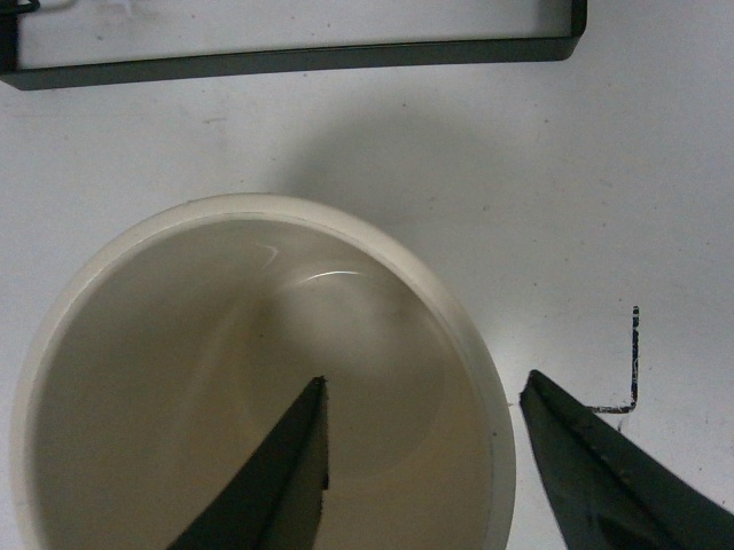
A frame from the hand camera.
| the cup at (x=228, y=377) depth from viewpoint (mm) | 154 |
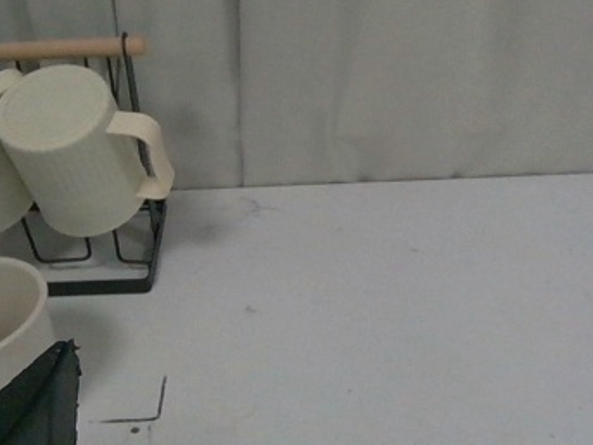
| the point at (x=128, y=163) depth from viewpoint (mm) | 461 |
